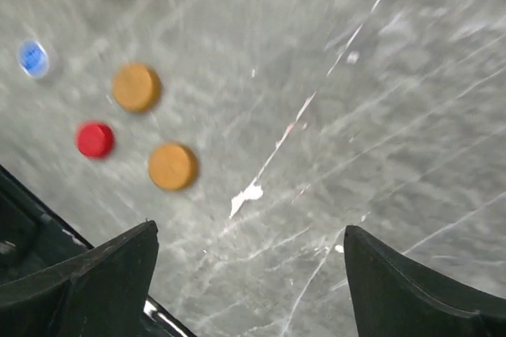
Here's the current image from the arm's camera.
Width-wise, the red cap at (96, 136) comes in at 3.3 centimetres.
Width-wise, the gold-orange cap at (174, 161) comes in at 4.2 centimetres.
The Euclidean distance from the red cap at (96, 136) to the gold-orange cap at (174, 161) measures 7.6 centimetres.
